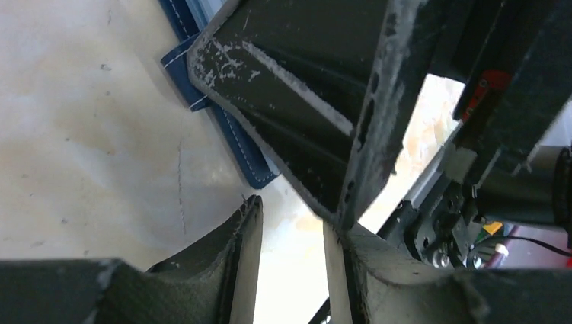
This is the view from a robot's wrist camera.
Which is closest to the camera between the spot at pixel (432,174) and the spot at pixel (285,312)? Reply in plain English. The spot at pixel (285,312) is closest.
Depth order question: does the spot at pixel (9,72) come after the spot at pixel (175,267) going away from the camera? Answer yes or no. yes
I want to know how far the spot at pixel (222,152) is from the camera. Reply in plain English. Close to 14 cm.
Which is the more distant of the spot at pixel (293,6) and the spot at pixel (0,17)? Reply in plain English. The spot at pixel (0,17), by depth.
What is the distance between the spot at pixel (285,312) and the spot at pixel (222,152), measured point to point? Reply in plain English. My estimate is 9 cm.
